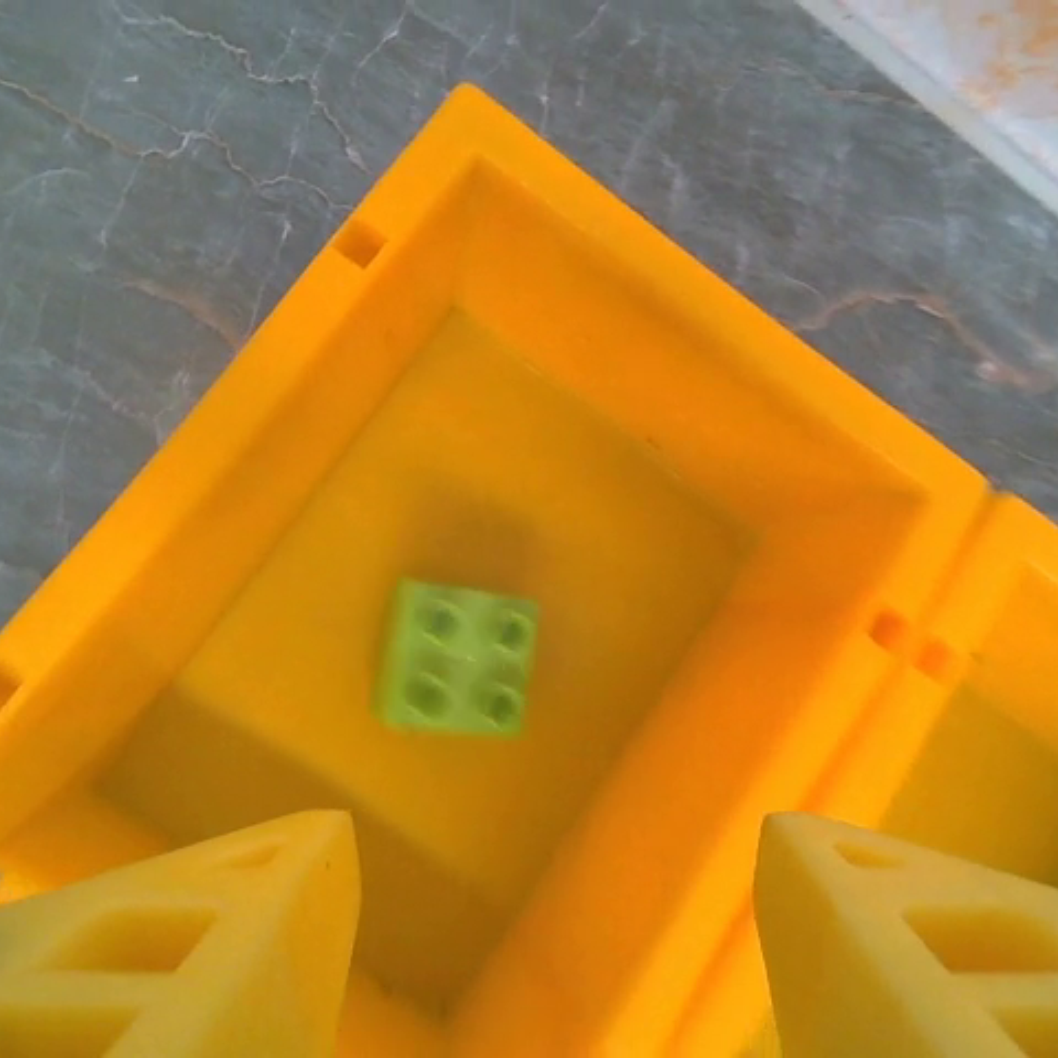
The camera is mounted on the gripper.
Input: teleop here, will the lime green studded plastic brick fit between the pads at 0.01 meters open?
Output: nope
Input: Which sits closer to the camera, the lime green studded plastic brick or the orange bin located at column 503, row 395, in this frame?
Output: Weighing the lime green studded plastic brick against the orange bin located at column 503, row 395 for camera distance, the nearer is the lime green studded plastic brick.
